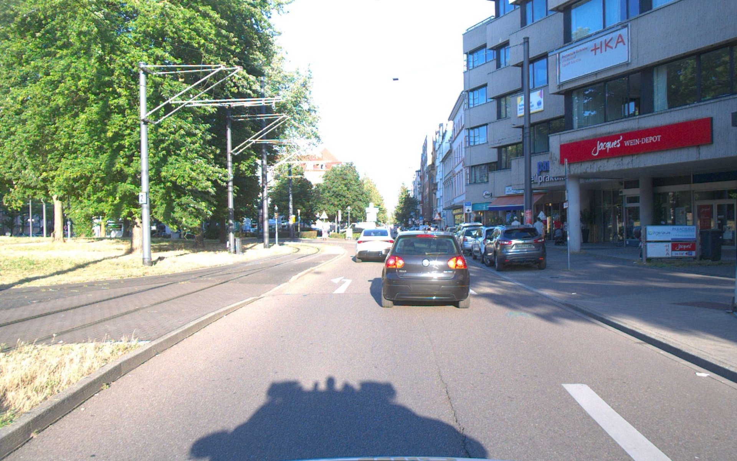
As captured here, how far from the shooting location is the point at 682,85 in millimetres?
30428

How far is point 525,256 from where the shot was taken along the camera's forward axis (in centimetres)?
2188

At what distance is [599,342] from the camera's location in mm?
8477

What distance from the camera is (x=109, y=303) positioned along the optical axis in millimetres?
12969

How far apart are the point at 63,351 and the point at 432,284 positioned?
20.0 ft

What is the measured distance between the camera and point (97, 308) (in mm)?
12086

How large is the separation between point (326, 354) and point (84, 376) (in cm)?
283

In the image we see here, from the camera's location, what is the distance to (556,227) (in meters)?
39.7

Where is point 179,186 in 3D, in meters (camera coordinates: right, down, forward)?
(-8.72, -1.73, 27.74)

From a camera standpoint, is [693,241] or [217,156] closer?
[693,241]

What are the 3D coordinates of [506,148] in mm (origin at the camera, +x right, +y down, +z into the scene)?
(10774, -6048, 50455)

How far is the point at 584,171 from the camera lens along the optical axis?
28.4m

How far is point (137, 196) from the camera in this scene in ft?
88.2

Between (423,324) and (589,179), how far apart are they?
26.9 m

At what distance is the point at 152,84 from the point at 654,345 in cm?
2181

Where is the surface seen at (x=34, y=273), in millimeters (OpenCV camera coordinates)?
(-10829, 1422, 19728)

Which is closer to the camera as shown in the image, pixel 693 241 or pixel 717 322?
pixel 717 322

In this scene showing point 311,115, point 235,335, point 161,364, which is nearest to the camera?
point 161,364

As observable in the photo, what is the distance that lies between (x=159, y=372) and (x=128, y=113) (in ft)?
81.3

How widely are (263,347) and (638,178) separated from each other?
2906cm

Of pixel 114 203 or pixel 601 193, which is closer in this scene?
pixel 114 203

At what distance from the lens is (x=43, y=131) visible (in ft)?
85.9

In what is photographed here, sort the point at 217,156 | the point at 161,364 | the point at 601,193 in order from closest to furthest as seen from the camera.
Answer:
the point at 161,364, the point at 217,156, the point at 601,193
